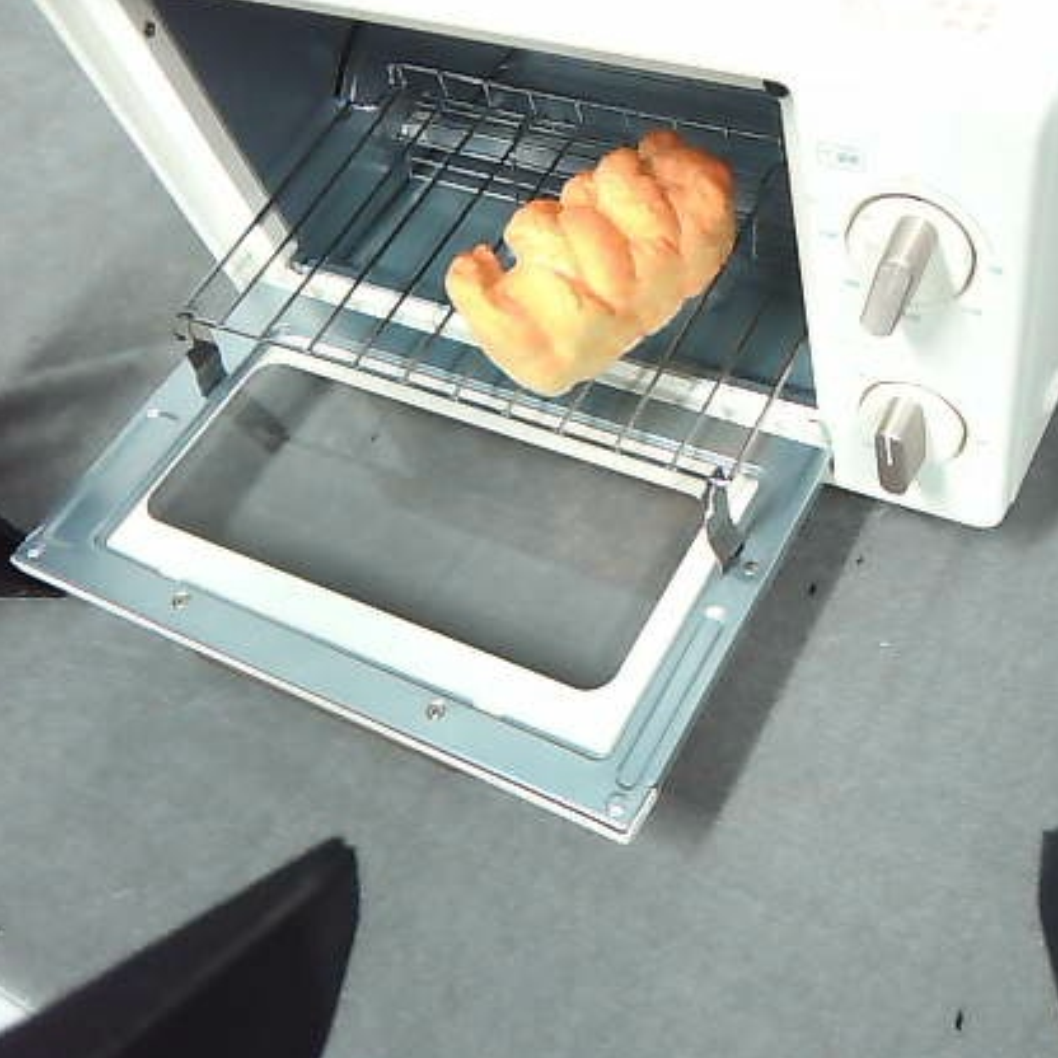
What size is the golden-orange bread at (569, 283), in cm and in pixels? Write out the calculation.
True size ≈ 10.6 cm
Endpoints: (484, 346), (725, 168)
Size in pixels = √((725 - 484)² + (346 - 168)²) = 300 px
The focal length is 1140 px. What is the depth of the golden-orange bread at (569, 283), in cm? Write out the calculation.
Distance from the camera = focal length × true size / size in pixels = 1140 × 10.6 / 300 = 40.3 cm
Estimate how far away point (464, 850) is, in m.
0.412
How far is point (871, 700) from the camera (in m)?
0.416
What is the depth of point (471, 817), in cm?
41.8
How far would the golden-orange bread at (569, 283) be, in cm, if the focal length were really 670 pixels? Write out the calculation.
Distance from the camera = focal length × true size / size in pixels = 670 × 10.6 / 300 = 23.7 cm
